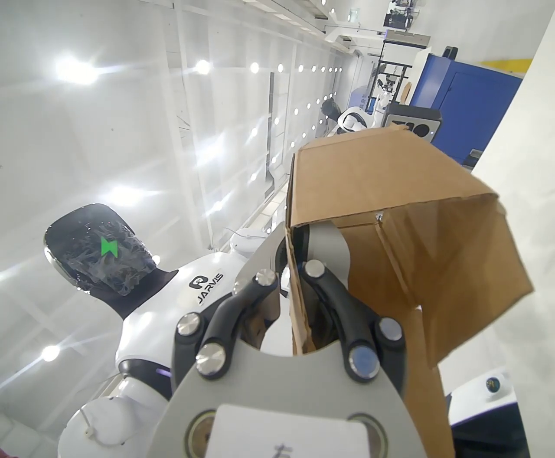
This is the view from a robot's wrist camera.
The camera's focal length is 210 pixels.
Operator: What depth would a depth sensor at the camera report for point (240, 17)? Reply in plain English.
Robot: The camera is 3.88m from point (240, 17).
Operator: Identify whichever of point (229, 68) and point (248, 99) lies farther from the camera. Reply in plain English.
Robot: That would be point (248, 99).
Operator: I'm trying to figure out if point (288, 348) or point (90, 54) is closer to the camera. Which? Reply in plain English.
Robot: Point (288, 348) is nearer.
Operator: distance from point (248, 99) to point (288, 348)? Reply in plain English.
Robot: 5.25m or so.
